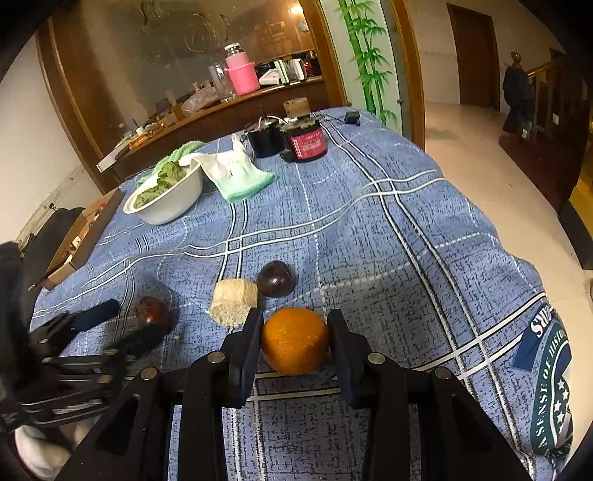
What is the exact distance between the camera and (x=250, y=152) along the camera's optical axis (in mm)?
373

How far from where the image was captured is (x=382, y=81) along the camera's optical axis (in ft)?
1.862

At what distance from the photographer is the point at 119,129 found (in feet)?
2.891

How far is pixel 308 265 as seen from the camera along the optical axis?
0.173 m

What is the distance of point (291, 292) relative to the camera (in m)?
0.161

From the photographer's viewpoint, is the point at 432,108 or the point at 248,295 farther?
the point at 432,108

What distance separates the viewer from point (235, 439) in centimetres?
10.2

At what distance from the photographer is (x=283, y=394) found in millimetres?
117

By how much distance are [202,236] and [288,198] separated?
0.353 ft

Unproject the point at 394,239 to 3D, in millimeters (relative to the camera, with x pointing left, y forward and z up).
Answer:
(-76, 159, 12)

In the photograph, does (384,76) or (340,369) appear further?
(384,76)

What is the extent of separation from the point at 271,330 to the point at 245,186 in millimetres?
218

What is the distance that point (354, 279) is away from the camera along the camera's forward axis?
0.491 feet

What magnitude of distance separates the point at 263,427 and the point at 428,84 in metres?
4.174

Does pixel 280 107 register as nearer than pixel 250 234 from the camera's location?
No

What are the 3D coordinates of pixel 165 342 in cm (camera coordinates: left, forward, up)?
(11.0, 16.3, -7.5)

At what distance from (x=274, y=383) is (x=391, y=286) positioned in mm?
98
